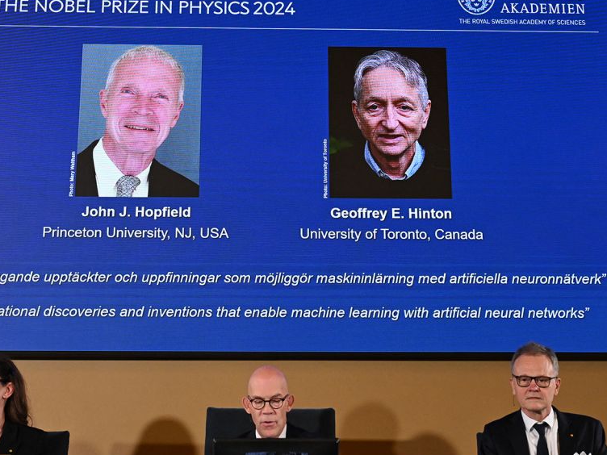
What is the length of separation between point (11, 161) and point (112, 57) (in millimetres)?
735

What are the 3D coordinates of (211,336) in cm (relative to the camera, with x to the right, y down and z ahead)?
(-44, 52, 452)

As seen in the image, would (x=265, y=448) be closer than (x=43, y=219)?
Yes

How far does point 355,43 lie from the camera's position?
16.1ft

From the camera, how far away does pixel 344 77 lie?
4859mm

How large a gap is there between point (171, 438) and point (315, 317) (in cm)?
90

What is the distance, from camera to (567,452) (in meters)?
3.79

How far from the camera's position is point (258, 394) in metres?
3.82

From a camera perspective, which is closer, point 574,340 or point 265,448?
point 265,448

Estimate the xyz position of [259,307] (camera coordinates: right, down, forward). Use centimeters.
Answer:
(-21, 38, 456)

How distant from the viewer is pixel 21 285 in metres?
4.52

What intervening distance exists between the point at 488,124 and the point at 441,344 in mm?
1137

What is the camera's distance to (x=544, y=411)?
12.5ft

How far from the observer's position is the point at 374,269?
4621 millimetres

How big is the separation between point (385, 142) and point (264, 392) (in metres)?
1.56

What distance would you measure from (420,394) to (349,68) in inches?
65.7

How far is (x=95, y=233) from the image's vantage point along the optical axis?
4598 mm

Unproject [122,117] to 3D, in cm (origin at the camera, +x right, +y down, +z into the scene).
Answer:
(-91, -55, 476)

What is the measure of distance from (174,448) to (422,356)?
4.14ft

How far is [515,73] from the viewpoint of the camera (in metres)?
4.90
